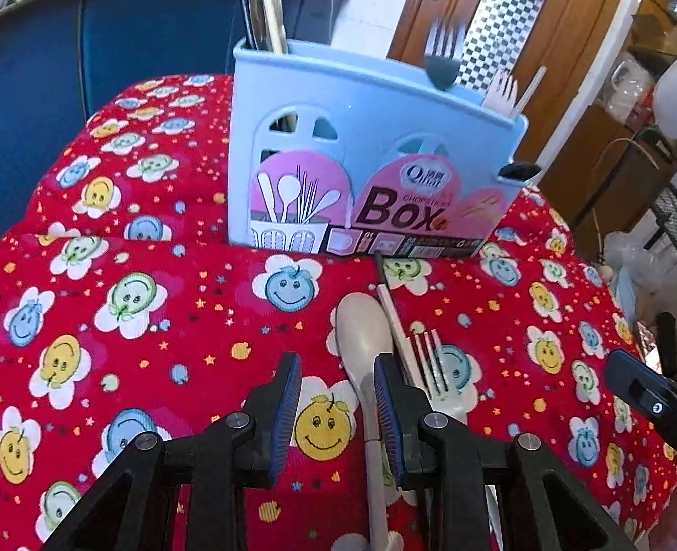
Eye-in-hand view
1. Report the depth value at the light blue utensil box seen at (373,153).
~139 millimetres
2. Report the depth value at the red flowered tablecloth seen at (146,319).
~131 millimetres
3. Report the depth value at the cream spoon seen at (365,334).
~147 millimetres
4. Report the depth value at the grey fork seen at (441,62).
~153 millimetres
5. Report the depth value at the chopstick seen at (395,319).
~157 millimetres
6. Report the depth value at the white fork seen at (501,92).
~175 millimetres
